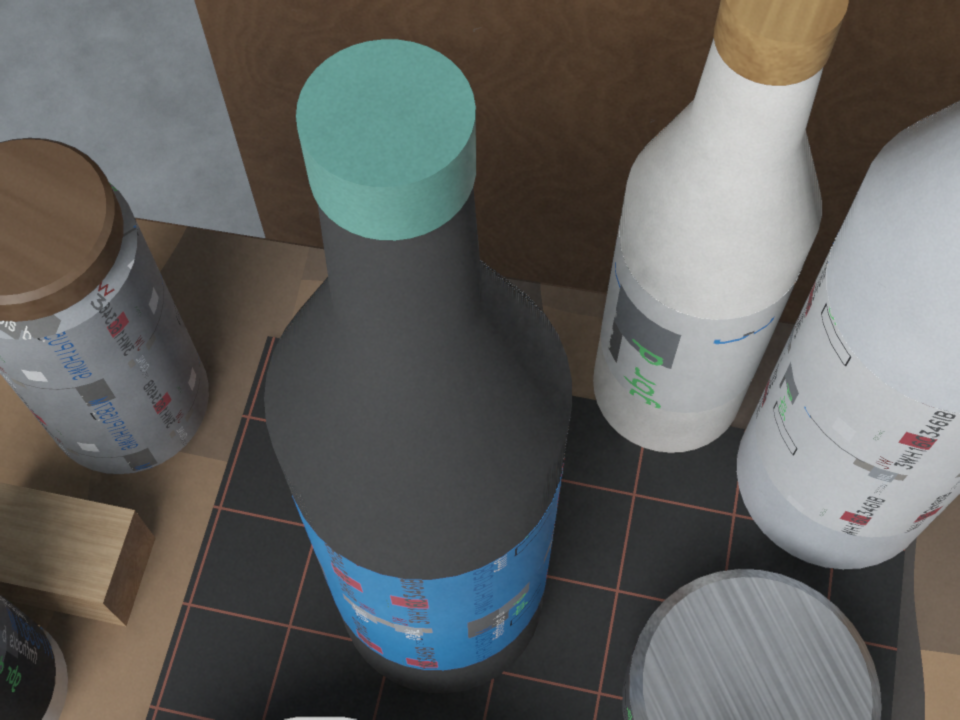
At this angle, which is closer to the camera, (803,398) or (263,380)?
(803,398)

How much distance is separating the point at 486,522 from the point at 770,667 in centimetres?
17.9

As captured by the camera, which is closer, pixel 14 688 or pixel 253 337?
pixel 14 688

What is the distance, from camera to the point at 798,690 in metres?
0.441

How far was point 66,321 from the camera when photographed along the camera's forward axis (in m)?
0.401

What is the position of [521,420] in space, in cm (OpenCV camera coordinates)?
(0.9, 1.4, 29.9)

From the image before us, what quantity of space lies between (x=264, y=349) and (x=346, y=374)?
0.263 meters

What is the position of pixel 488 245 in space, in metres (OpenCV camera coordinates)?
(0.008, -0.102, 1.170)

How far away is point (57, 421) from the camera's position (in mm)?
463

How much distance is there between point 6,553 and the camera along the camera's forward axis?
46.6cm

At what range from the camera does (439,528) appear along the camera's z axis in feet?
1.003

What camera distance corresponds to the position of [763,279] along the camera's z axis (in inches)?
15.38

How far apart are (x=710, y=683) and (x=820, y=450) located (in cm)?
8.9

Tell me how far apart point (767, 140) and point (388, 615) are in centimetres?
17.1

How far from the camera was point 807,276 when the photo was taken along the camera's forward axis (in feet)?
3.667

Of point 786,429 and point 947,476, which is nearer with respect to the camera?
point 947,476

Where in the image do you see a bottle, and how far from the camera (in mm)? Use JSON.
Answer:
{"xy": [715, 229], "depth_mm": 377}

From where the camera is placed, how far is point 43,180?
15.80 inches
